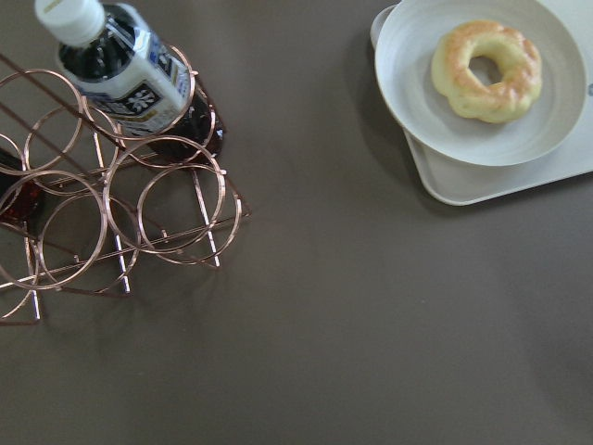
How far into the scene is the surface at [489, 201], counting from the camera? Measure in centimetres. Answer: 40.8 centimetres.
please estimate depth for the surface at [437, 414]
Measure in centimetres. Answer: 37.0 centimetres.
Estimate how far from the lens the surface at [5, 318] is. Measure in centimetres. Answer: 41.3 centimetres.
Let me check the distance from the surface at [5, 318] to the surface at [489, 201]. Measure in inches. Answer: 18.8 inches.
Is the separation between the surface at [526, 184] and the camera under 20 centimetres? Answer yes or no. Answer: No.
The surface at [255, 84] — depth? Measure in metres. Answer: 0.450 metres.
